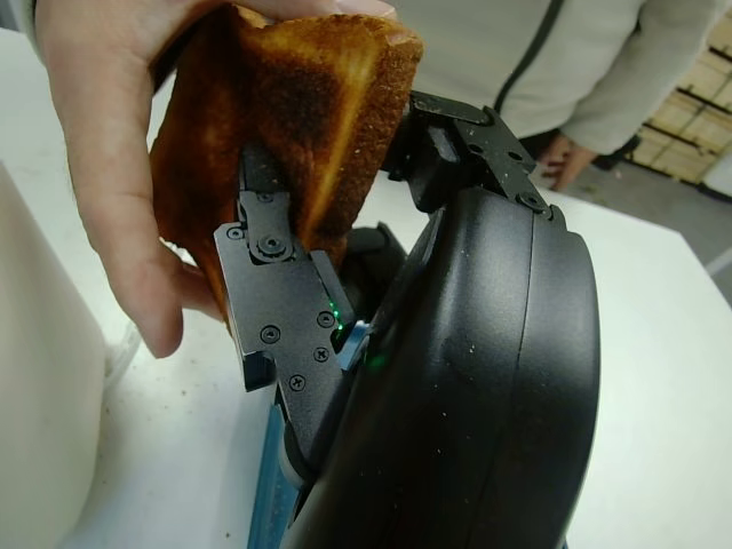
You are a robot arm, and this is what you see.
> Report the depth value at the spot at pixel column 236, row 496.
Roughly 16.9 centimetres
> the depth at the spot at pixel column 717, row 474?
Roughly 26.6 centimetres
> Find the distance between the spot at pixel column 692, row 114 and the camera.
Roughly 209.4 centimetres
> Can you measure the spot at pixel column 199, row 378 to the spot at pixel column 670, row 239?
Roughly 64.6 centimetres
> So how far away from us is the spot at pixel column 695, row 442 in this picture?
Roughly 28.1 centimetres
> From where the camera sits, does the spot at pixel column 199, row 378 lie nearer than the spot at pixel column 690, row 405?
Yes
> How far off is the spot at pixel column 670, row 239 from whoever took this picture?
Roughly 50.2 centimetres
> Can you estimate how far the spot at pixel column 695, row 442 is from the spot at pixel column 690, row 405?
Roughly 3.8 centimetres
